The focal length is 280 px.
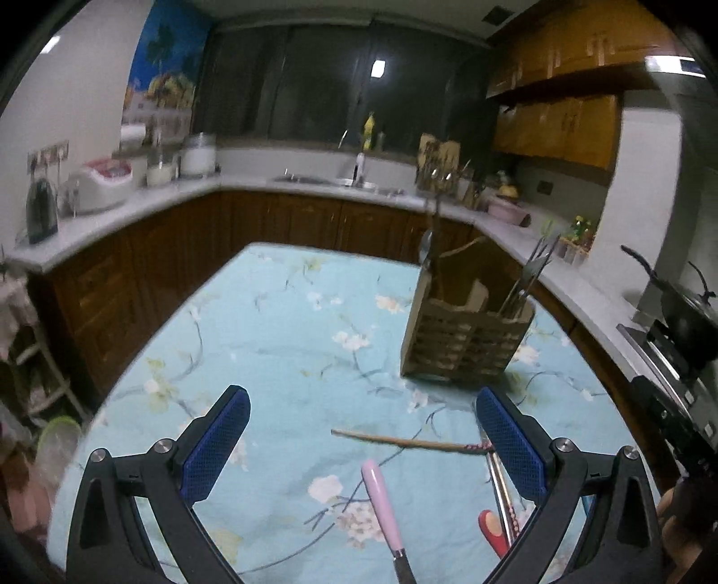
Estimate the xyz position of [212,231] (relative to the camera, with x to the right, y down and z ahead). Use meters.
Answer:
(-0.845, -0.427, 1.347)

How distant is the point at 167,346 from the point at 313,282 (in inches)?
11.96

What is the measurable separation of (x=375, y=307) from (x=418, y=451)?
0.940ft

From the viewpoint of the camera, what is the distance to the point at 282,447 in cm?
24.5

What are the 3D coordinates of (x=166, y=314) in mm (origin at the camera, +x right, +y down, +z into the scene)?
(-919, 32, 1059)

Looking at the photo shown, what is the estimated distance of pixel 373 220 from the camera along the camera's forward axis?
1.406 meters

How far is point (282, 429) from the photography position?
0.263 metres

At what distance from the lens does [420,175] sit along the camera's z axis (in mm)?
1588

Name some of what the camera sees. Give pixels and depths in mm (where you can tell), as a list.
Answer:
- wooden slatted utensil holder (466, 337): 324 mm
- wooden chopstick (404, 441): 272 mm
- white counter (314, 184): 1440 mm
- floral blue tablecloth (287, 341): 382 mm
- black pan (682, 314)
- pink-handled utensil (383, 507): 203 mm

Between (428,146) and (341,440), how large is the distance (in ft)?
5.743

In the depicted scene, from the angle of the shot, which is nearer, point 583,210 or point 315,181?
point 583,210

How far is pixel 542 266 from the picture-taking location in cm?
30.9

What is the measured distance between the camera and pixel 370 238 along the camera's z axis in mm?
1455

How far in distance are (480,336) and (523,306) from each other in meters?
0.074

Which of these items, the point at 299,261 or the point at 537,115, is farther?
the point at 537,115

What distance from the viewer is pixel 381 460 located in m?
0.250

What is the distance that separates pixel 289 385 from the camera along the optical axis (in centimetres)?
31.5

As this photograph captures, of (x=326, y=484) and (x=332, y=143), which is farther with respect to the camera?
(x=332, y=143)
